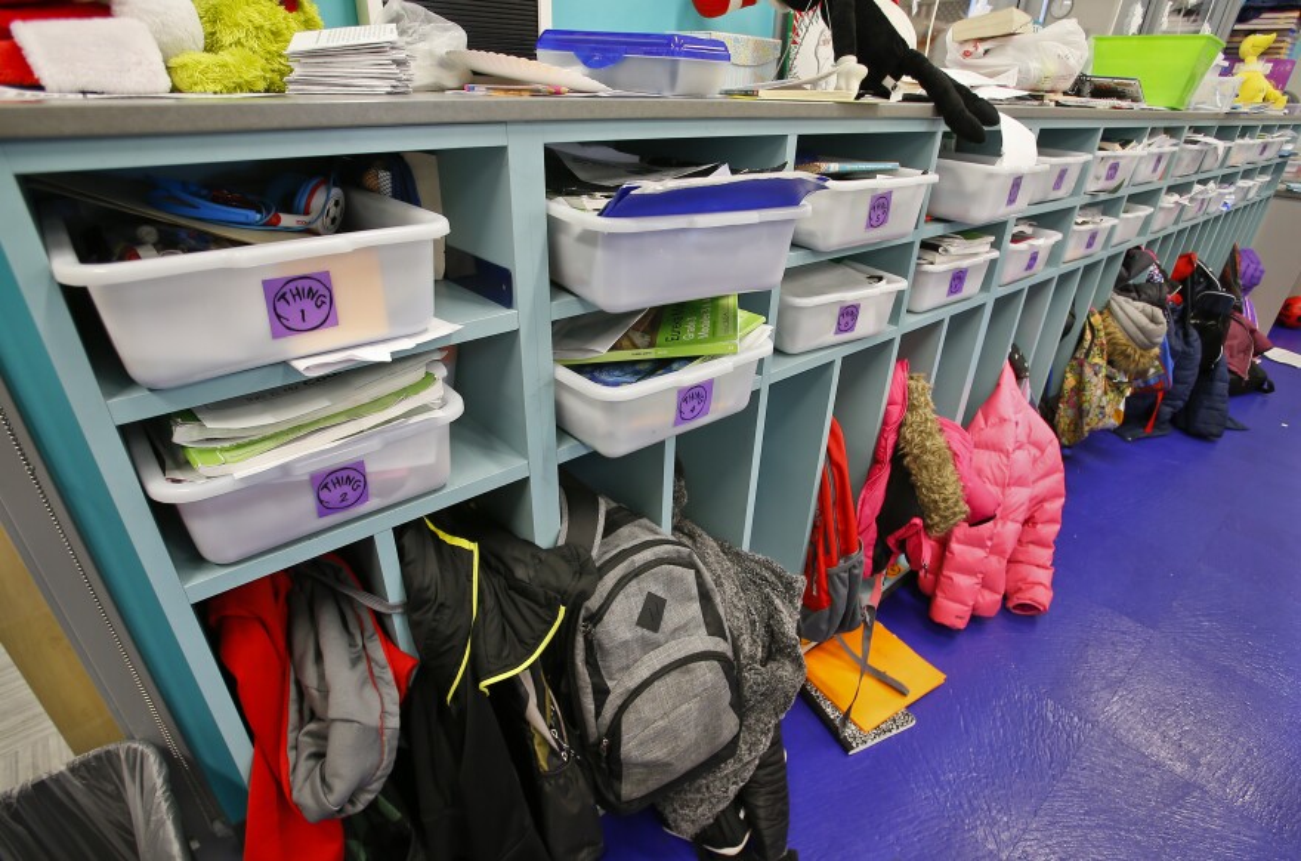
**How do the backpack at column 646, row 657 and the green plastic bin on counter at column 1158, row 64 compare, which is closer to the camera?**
the backpack

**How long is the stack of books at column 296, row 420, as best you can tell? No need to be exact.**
297 mm

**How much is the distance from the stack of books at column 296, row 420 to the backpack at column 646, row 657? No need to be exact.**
545 mm

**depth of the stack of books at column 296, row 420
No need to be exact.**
813 mm

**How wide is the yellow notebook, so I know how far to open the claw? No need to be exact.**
222 mm

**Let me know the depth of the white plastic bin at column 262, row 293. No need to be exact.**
727 mm

